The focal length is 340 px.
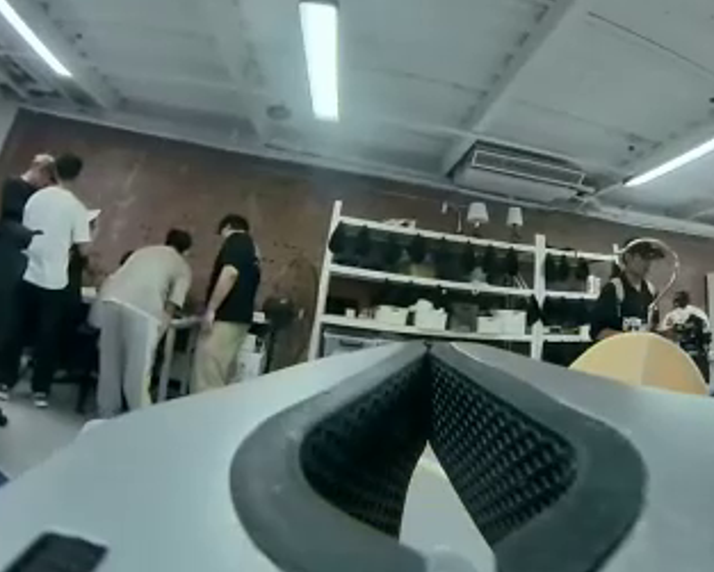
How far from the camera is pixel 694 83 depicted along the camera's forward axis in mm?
1483

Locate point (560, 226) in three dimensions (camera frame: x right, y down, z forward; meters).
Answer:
(2.448, -0.614, 3.712)

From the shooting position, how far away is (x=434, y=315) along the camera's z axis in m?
3.029

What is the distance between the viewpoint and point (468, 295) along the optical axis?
3199 mm

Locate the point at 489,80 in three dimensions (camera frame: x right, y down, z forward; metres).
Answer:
(0.977, -1.515, 2.137)

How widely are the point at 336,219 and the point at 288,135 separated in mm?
1378

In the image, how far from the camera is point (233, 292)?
2402mm

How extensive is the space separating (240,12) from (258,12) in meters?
0.147

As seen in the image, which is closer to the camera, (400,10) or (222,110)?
(400,10)

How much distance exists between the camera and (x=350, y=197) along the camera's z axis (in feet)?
12.042

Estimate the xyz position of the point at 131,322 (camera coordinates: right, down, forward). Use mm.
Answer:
(-1471, 304, 2221)

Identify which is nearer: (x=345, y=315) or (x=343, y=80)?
(x=343, y=80)

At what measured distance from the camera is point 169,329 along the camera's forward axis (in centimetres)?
288.7

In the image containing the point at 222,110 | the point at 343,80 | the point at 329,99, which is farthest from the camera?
the point at 222,110

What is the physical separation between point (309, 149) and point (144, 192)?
1.901m

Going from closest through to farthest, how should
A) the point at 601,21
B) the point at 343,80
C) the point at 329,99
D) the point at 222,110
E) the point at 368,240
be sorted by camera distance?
1. the point at 601,21
2. the point at 329,99
3. the point at 343,80
4. the point at 368,240
5. the point at 222,110

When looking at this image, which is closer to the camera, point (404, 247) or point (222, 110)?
point (404, 247)

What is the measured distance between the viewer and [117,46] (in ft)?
8.167

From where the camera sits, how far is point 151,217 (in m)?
3.549

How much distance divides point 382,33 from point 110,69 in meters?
3.069

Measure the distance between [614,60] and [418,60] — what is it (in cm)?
143.2

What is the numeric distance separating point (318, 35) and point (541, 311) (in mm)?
2980

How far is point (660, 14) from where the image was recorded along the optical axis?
107.8cm
